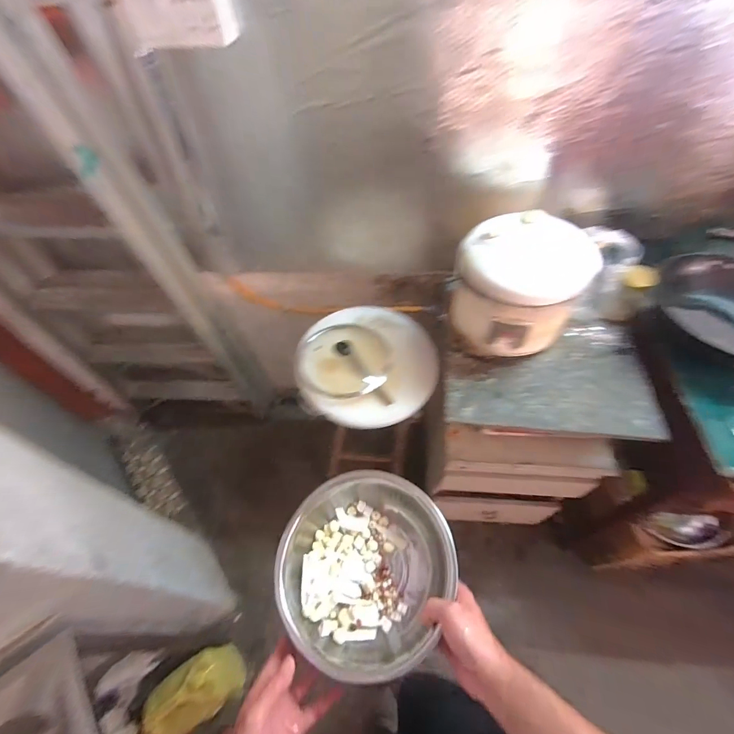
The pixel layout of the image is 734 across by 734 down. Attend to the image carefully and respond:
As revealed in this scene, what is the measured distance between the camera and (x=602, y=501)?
1.29 m

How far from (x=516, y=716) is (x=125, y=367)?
1678mm

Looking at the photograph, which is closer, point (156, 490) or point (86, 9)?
point (86, 9)

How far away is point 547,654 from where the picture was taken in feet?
4.19

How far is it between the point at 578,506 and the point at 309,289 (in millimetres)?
1262

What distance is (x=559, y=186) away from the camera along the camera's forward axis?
3.394ft

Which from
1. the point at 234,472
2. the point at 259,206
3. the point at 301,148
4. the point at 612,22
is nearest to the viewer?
the point at 612,22

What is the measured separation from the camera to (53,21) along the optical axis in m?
0.67

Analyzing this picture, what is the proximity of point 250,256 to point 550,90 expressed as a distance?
88.7 cm

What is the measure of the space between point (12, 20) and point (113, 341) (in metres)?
1.06

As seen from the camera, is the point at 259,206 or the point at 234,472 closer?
the point at 259,206

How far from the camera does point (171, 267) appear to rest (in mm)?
993

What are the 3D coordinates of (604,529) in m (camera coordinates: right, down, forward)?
(0.855, 0.585, 1.311)

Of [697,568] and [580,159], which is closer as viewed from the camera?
[580,159]

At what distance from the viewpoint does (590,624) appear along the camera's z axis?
129.4 centimetres

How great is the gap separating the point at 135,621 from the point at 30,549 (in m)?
0.38

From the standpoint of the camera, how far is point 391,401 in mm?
914

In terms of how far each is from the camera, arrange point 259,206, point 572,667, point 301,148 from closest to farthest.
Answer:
point 301,148 → point 259,206 → point 572,667

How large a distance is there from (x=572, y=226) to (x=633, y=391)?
40.4 cm

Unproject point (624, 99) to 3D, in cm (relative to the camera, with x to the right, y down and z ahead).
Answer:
(52.5, -54.5, 74.3)

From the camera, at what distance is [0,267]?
3.475 feet

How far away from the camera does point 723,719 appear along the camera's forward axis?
1179mm

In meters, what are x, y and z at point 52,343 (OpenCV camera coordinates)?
(-1.142, -0.085, 1.324)
